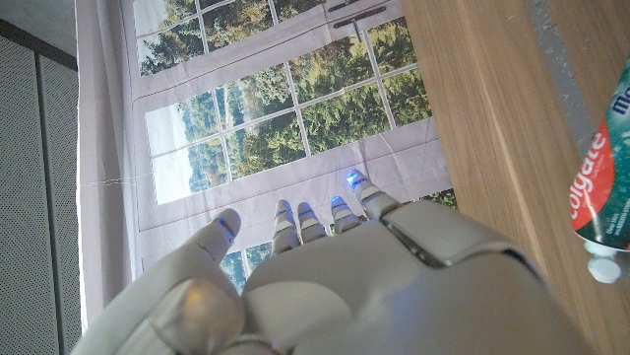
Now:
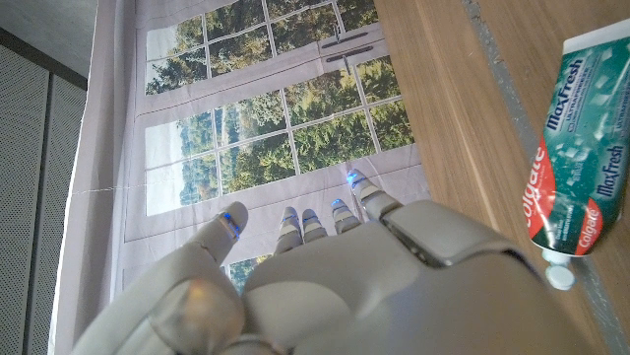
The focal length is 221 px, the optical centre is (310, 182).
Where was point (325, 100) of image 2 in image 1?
[334, 72]
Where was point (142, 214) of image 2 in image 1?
[153, 203]
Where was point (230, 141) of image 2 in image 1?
[235, 123]
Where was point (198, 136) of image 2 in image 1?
[201, 119]
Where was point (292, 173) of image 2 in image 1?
[303, 154]
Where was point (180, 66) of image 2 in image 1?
[173, 41]
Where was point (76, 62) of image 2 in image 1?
[60, 39]
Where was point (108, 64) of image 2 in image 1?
[96, 43]
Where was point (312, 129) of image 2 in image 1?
[321, 106]
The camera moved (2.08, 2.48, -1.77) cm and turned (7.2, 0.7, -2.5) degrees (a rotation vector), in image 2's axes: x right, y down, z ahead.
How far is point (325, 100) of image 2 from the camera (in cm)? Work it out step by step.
Same point in image 1: (334, 72)
Lens distortion: small, but non-square pixels can throw off triangulation
Estimated depth ≈ 56.8 cm
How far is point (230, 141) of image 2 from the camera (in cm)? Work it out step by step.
Same point in image 1: (235, 123)
Lens distortion: small
Corrected for the turn = (235, 123) rotated by (-7.2, -0.7, 2.5) degrees = (236, 149)
Disparity in y = 149 − 141 = 8 px, too small to triangulate
Estimated depth ≈ 57.4 cm
